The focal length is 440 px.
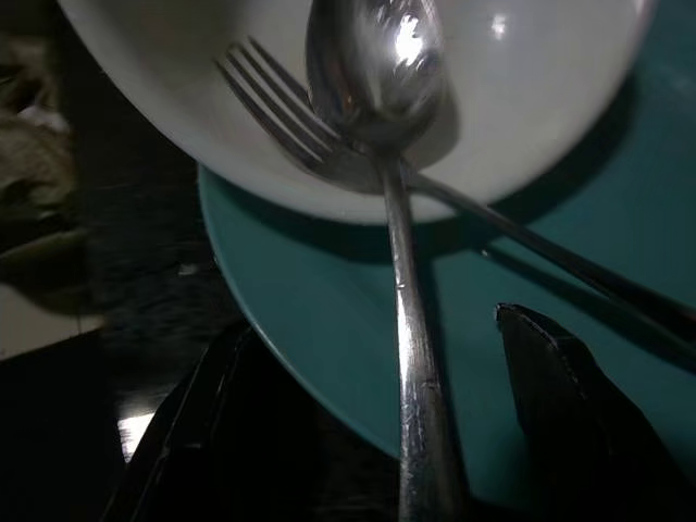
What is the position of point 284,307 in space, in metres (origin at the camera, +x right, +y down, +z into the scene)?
(-0.016, 0.013, 0.101)

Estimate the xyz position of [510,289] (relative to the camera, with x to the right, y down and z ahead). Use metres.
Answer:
(0.042, 0.011, 0.118)

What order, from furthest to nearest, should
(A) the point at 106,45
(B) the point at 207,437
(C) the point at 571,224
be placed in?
(C) the point at 571,224 > (A) the point at 106,45 > (B) the point at 207,437

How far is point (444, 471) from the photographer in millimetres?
74

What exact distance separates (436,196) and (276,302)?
46 mm

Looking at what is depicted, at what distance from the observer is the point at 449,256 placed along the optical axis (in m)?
0.120

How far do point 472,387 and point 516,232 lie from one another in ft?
0.128

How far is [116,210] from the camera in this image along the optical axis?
0.146 metres

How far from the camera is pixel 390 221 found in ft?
0.348

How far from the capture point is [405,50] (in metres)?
0.119

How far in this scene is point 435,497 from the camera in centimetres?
7.3

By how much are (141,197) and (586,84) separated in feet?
0.467

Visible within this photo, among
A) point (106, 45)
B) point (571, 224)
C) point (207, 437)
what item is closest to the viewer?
point (207, 437)

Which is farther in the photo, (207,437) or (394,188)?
(394,188)

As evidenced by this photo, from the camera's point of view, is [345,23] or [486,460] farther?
[345,23]

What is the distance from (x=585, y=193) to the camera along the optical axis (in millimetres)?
143

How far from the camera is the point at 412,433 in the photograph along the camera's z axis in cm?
7.9

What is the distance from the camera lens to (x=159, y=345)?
12.3cm

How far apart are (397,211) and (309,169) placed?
0.025 metres

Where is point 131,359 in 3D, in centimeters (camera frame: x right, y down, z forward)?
(-6.1, 3.1, 12.1)

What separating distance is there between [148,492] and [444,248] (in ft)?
0.286

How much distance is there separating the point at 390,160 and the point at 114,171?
0.336 feet
